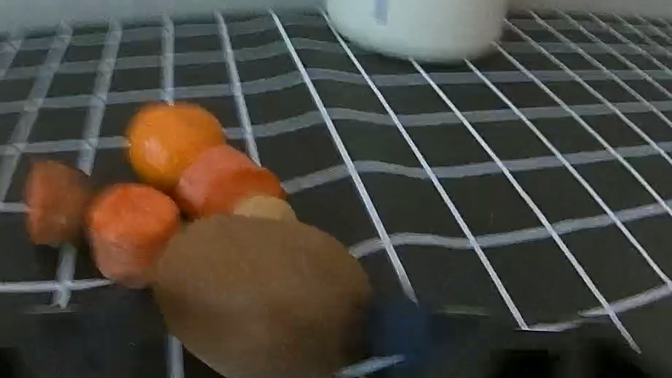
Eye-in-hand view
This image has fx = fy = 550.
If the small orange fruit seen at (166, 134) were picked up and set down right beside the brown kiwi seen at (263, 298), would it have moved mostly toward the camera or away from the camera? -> toward the camera
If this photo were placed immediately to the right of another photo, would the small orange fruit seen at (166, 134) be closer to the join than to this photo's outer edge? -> yes
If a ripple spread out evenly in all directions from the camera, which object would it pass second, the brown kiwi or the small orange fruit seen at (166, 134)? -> the small orange fruit
